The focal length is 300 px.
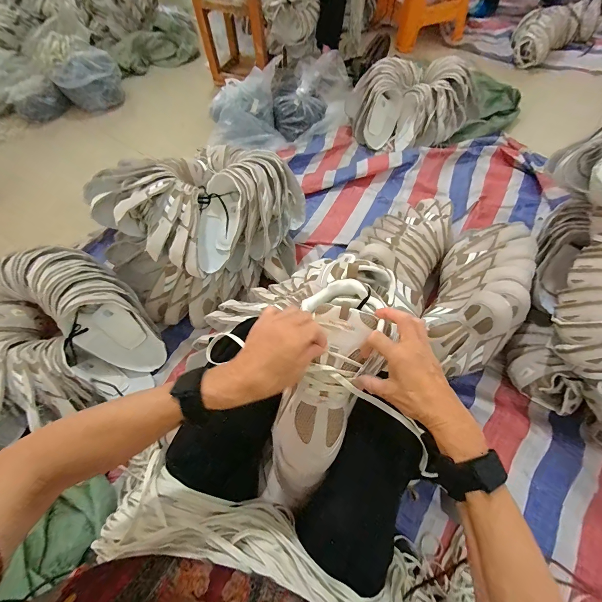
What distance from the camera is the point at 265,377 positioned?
298 millimetres

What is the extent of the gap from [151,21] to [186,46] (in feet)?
0.83

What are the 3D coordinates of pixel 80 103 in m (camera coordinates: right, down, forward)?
(-0.980, -0.878, 1.343)

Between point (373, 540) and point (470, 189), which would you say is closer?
point (373, 540)

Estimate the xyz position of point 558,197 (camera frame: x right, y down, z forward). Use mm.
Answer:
(822, -332, 965)

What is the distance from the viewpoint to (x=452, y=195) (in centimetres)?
103.0

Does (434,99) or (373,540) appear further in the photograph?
(434,99)

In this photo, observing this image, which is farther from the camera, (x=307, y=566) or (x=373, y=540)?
(x=373, y=540)

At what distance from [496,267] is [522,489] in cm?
47.6

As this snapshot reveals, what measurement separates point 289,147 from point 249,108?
0.646 feet

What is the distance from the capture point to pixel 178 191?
0.74m

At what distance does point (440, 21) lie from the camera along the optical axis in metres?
1.42

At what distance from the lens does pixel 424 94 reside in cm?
107.2

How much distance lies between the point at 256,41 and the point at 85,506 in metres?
1.63

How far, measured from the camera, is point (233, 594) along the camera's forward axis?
0.28 meters

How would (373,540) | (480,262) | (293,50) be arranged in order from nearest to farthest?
(373,540)
(480,262)
(293,50)

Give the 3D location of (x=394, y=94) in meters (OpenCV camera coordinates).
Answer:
(0.359, -0.797, 1.167)

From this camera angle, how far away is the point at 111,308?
2.450ft

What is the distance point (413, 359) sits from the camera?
1.027 feet

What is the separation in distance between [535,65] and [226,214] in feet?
5.26

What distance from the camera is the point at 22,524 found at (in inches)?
9.35

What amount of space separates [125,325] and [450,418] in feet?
2.48

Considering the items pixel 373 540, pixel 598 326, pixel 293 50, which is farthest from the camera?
pixel 293 50
